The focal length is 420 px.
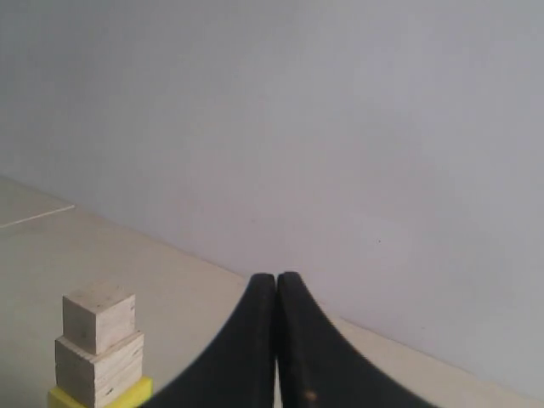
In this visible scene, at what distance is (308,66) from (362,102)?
0.353ft

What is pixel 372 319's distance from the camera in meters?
0.729

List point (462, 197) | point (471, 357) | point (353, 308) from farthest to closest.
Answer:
point (353, 308)
point (471, 357)
point (462, 197)

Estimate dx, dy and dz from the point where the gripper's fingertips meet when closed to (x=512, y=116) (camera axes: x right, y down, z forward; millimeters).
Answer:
(316, -128, 437)

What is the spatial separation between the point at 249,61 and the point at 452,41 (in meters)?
0.328

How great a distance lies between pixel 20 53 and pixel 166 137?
49.6 centimetres

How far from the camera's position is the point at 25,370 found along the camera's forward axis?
1.821 ft

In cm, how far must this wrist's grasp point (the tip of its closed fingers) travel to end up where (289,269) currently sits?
68.7

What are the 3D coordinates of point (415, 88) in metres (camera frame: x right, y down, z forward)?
(0.209, -0.143, 0.609)

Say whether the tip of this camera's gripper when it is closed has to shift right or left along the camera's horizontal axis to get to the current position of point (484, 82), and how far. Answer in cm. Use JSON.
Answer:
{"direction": "right", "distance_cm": 28.4}

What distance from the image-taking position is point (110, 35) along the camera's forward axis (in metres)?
0.888

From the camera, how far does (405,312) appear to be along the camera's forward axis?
2.282 ft

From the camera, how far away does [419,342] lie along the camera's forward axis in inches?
27.34

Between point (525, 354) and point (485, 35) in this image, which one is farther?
point (525, 354)

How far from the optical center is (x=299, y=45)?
68.3 centimetres

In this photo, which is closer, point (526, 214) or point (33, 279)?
point (526, 214)

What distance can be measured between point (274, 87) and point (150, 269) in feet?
1.407

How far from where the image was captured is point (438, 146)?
61.2cm

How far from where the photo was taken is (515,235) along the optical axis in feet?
1.922

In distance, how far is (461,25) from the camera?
562 millimetres

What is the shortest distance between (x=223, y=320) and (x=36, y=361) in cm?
27.2

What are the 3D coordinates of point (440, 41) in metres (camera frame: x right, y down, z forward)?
(0.233, -0.201, 0.579)

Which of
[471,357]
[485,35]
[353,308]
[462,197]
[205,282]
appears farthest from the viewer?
[205,282]

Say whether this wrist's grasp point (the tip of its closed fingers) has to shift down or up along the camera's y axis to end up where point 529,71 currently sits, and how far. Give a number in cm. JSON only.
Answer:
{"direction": "up", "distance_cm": 18.1}

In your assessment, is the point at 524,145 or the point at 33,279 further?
the point at 33,279

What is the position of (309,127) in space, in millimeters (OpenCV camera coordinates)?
(66, -103, 707)

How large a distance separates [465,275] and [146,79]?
692mm
